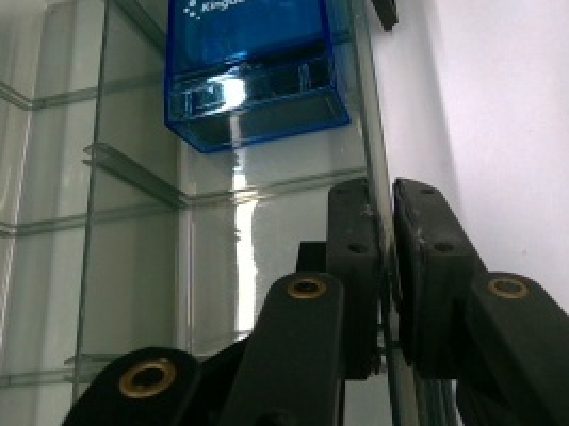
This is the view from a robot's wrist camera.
the surface at (35,167) depth estimate - 176 mm.
the surface at (182,30) distance to camera - 142 mm.
the surface at (531,237) depth from viewpoint - 114 mm.
the surface at (350,171) depth - 135 mm.
3D distance between the surface at (531,237) and the surface at (35,167) - 165 mm.
real distance the surface at (158,60) to the surface at (226,182) - 42 mm.
camera range to the surface at (141,231) - 129 mm.
spatial distance the surface at (182,30) to the surface at (141,231) - 61 mm.
